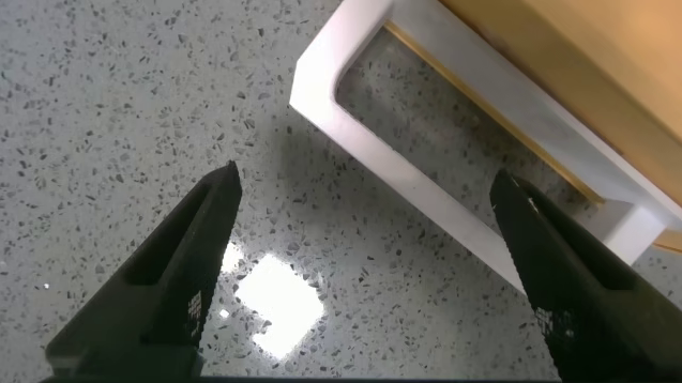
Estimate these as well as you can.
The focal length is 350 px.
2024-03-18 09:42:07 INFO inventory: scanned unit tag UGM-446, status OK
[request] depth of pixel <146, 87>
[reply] ~166 millimeters
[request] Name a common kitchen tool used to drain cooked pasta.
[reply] A colander.
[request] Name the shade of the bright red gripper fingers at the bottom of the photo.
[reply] They're black, not red.
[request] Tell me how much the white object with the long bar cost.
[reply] I can't tell its price from the photo.
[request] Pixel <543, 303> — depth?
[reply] ~94 millimeters
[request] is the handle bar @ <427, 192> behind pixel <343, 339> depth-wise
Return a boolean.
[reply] false
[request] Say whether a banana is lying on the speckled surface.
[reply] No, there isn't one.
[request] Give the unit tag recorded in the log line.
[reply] UGM-446
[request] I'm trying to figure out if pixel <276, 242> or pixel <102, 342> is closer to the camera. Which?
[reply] pixel <102, 342>
